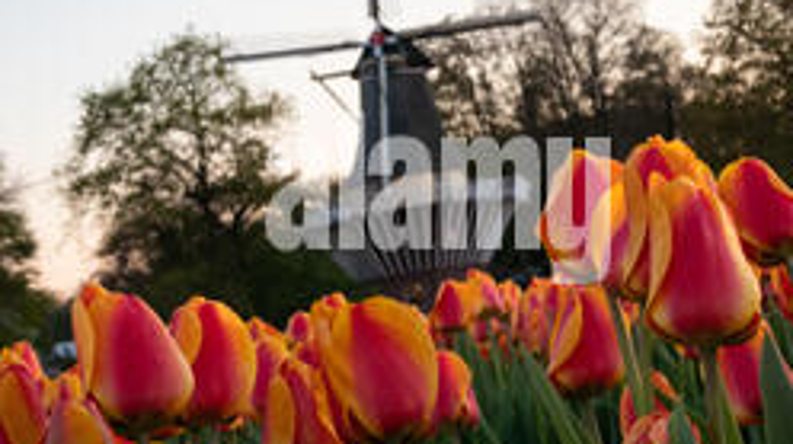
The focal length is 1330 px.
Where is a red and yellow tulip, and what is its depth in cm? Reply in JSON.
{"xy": [698, 269], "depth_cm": 54.1}
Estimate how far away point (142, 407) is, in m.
0.59
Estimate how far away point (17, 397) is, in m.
0.61
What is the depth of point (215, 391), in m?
0.66
